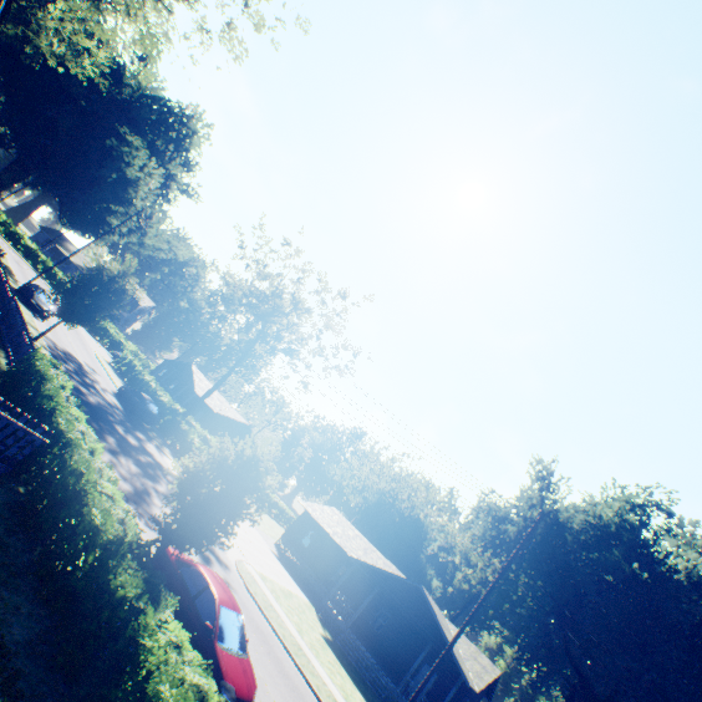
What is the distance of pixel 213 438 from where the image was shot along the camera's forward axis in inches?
1844

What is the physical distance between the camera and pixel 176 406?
38813 mm

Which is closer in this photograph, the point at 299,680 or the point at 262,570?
the point at 299,680

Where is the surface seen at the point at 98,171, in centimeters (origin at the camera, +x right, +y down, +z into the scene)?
(-2538, -1798, 4075)

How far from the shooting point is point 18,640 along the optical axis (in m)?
6.69

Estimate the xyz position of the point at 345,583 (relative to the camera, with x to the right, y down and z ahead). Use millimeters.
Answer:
(-527, 20654, 34638)

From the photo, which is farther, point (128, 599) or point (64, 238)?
point (64, 238)

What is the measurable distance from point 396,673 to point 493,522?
2989 cm

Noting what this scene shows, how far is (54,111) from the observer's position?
37383 mm

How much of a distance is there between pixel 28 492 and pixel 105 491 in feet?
8.70

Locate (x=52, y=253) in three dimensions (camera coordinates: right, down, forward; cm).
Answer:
(-5399, -1749, 7282)

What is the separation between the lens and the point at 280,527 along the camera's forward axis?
56.3 metres

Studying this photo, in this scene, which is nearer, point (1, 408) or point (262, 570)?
point (1, 408)

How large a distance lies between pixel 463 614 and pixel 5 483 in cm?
7882

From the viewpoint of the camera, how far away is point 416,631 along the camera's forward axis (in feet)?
100

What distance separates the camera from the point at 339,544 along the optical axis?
35862mm

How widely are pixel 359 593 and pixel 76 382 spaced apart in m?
27.5

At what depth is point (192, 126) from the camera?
5194 cm

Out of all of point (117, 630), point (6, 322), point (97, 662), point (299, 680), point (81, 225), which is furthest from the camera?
point (81, 225)

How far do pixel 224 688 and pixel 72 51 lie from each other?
48.0m

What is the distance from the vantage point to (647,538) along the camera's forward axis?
138 ft

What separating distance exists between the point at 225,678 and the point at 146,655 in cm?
393

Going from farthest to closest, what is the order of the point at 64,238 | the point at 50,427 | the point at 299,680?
the point at 64,238 → the point at 299,680 → the point at 50,427
